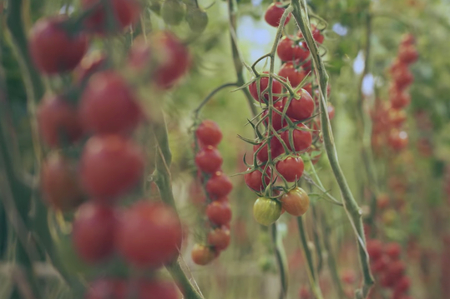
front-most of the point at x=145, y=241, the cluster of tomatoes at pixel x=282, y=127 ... point at x=145, y=241
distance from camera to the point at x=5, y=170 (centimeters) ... 36
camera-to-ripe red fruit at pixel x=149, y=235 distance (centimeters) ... 30
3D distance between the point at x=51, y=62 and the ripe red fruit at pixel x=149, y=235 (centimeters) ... 11
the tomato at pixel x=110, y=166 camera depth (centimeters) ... 29
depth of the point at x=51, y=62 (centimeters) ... 33
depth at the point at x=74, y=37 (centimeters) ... 33
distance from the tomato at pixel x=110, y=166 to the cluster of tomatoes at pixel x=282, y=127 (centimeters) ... 27
